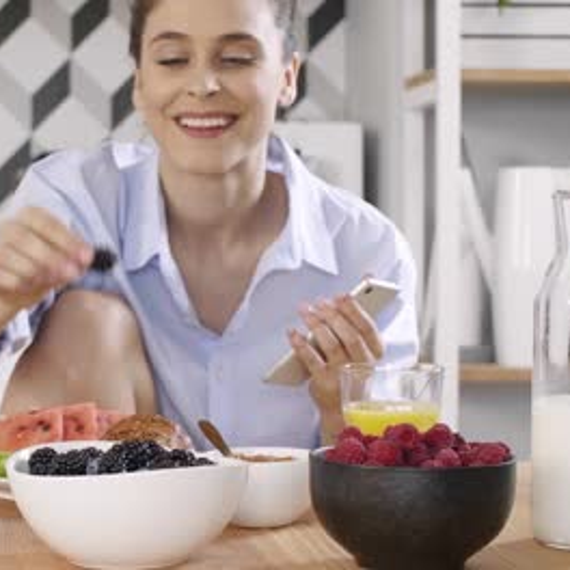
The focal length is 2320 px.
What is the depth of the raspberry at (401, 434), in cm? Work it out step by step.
Opposite edges: (386, 428), (421, 441)
True size ≈ 2.6 cm
Size in pixels = √((421 - 386)² + (441 - 428)²) = 37 px
Depth = focal length · true size / size in pixels = 2320 · 2.6 / 37 = 163.0 cm
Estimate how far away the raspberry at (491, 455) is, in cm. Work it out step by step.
Opposite edges: (473, 454), (510, 452)
True size ≈ 2.6 cm
Size in pixels = √((510 - 473)² + (454 - 452)²) = 37 px
Depth = focal length · true size / size in pixels = 2320 · 2.6 / 37 = 163.0 cm
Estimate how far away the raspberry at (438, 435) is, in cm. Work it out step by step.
Opposite edges: (421, 439), (455, 439)
True size ≈ 2.3 cm
Size in pixels = 455 - 421 = 34 px
Depth = focal length · true size / size in pixels = 2320 · 2.3 / 34 = 156.9 cm
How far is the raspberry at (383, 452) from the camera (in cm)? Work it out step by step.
Opposite edges: (367, 454), (403, 454)
True size ≈ 2.4 cm
Size in pixels = 403 - 367 = 36 px
Depth = focal length · true size / size in pixels = 2320 · 2.4 / 36 = 154.7 cm
